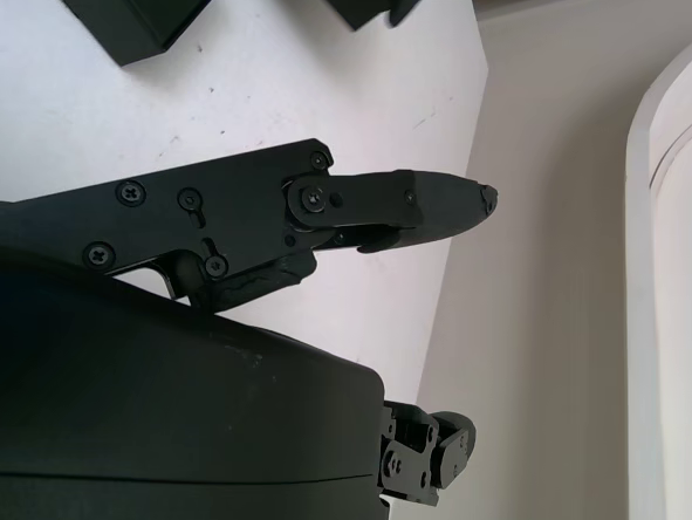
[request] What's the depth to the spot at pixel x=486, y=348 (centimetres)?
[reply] 79.4 cm
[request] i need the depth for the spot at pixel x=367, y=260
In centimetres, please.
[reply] 52.5 cm
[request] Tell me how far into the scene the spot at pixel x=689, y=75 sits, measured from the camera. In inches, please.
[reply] 33.3 in
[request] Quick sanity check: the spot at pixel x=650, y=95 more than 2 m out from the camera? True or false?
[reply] false
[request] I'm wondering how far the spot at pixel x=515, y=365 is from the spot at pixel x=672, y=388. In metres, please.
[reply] 0.242 m
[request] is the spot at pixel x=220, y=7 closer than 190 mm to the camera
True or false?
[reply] false
